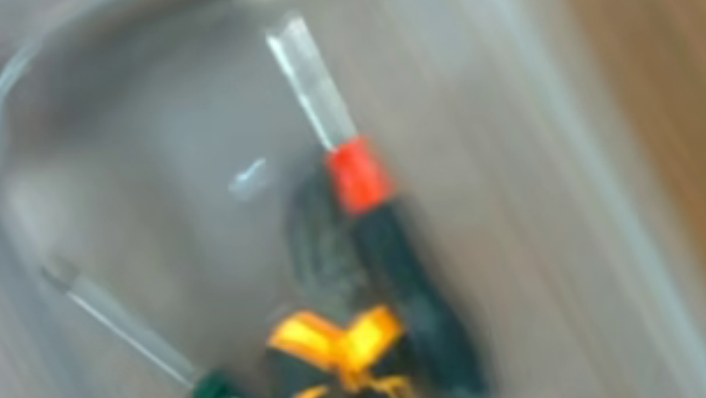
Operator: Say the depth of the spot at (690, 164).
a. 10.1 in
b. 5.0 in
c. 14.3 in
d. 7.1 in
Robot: a
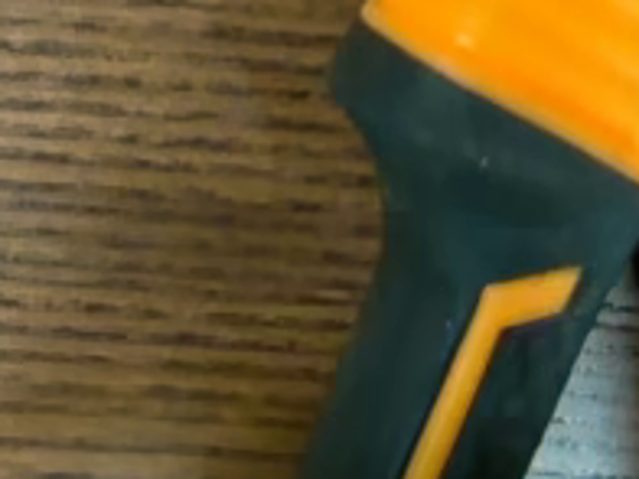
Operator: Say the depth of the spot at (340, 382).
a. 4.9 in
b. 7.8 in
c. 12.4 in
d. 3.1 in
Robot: d
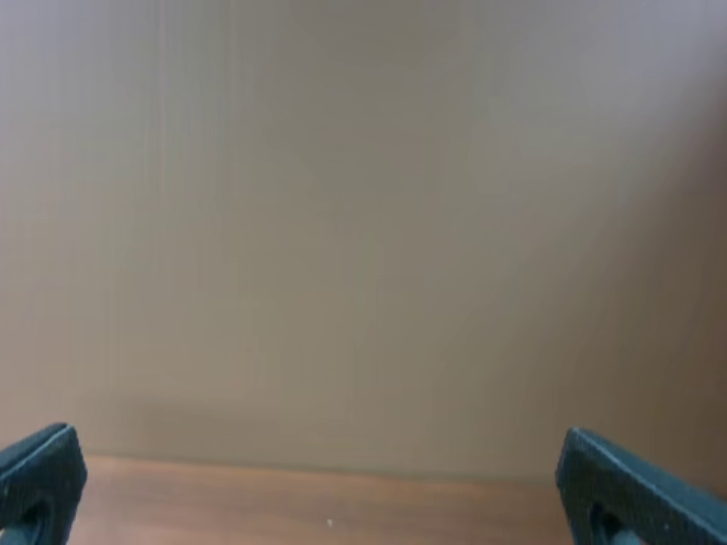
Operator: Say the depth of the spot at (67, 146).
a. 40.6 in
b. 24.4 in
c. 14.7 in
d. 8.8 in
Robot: b
